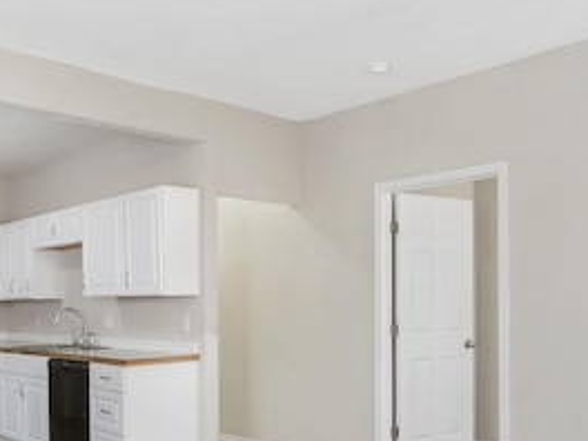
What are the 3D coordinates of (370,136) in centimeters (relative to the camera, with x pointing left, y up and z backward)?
(-52, 58, -530)

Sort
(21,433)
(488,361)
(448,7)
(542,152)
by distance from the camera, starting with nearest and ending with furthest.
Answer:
(448,7) < (542,152) < (21,433) < (488,361)

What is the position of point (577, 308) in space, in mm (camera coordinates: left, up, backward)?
(-1599, -540, -4233)

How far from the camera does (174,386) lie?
4.57 m

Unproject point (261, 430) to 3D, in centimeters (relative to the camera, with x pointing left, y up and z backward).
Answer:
(29, -184, -575)

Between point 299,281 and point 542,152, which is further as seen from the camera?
point 299,281

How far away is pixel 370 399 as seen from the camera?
5028 mm

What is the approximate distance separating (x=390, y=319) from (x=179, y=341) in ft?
5.14

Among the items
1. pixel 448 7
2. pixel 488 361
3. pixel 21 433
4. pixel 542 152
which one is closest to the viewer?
pixel 448 7

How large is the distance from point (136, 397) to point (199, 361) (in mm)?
586

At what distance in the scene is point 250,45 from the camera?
4079mm

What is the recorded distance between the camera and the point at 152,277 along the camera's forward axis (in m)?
4.74

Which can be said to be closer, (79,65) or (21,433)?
(79,65)

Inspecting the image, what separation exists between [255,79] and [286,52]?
48 centimetres

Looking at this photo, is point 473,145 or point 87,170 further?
point 87,170

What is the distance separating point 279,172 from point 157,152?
99 centimetres

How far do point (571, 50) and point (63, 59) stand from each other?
9.68ft

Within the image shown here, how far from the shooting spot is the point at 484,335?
254 inches

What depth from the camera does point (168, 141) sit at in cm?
510

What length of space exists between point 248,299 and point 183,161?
156cm

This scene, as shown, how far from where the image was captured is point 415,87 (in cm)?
504

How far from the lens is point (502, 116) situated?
4652 mm

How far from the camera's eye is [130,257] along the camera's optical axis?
4.95 metres
